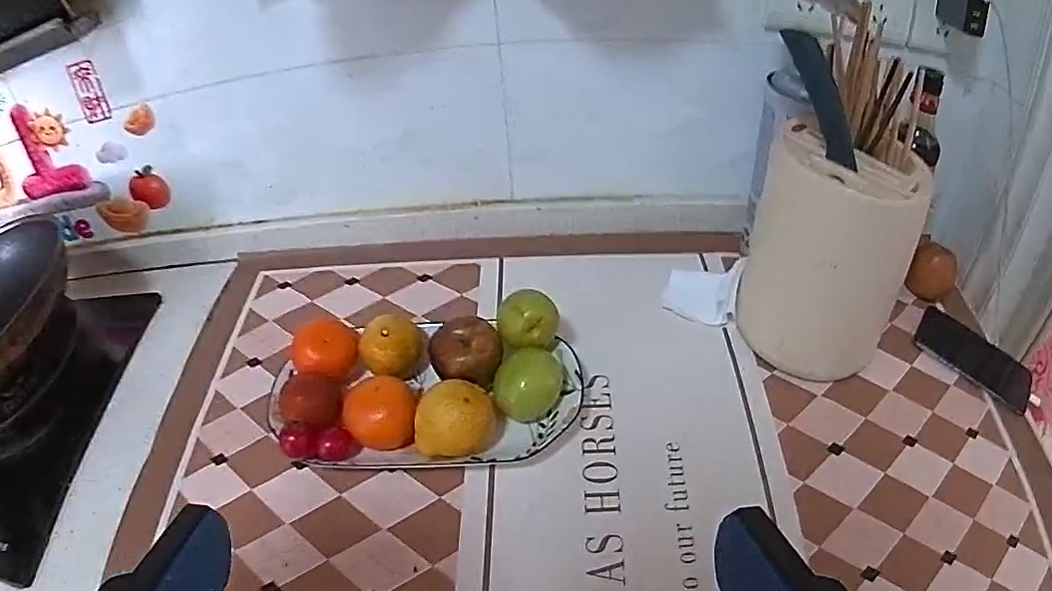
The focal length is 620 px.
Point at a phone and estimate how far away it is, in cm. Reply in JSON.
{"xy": [953, 342], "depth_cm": 49.8}
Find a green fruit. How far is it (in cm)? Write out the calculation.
Location: (526, 387)
Opposite edges: (521, 421), (536, 348)
Size in pixels = √((536 - 521)² + (421 - 348)²) = 75 px
Actual size ≈ 5.9 cm
Distance = focal length · actual size / size in pixels = 620 · 5.9 / 75 = 48.8 cm
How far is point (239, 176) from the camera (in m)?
0.658
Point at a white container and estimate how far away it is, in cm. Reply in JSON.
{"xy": [837, 234], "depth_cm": 40.8}
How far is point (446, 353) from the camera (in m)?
0.502
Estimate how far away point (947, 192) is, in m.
0.580
